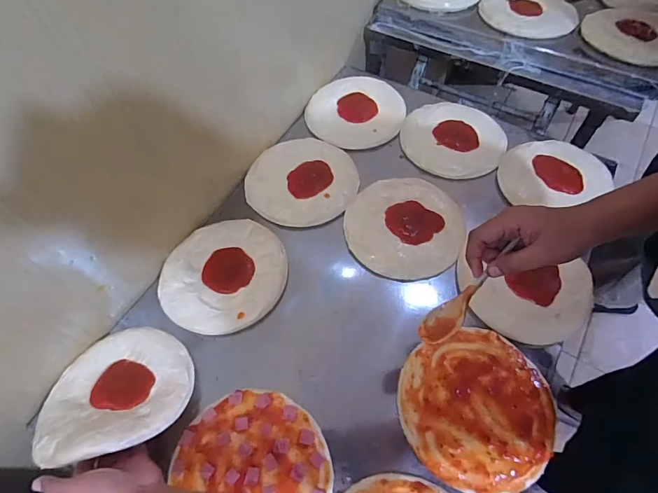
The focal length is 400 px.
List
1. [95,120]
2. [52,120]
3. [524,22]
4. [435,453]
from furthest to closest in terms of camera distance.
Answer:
1. [524,22]
2. [435,453]
3. [95,120]
4. [52,120]

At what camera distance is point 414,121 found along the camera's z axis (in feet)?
2.642

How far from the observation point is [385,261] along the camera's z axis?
63.2 cm

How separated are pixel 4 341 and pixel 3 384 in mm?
63

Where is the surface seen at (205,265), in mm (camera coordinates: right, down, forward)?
(-200, 30, 640)

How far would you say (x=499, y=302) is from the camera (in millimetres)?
588

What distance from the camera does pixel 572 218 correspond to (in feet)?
1.260

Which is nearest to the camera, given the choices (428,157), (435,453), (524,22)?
(435,453)

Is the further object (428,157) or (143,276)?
(428,157)

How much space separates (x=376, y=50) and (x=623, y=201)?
0.771m

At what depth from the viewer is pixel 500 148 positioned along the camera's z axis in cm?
76.2

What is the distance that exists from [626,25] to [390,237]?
0.690 meters

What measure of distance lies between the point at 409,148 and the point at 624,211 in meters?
0.443

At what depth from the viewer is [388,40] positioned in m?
0.920

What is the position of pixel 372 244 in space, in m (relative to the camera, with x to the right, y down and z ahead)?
(0.070, -0.003, 0.649)

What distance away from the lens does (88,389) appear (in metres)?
0.538

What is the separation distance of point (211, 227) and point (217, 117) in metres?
0.186

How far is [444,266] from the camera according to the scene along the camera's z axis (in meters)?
0.635

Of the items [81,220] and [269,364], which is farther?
[269,364]

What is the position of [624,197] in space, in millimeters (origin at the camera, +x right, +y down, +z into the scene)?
(286, -48, 385)

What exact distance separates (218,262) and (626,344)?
1298 mm

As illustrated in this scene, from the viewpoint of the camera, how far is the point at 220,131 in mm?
687

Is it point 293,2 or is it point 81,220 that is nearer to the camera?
point 81,220
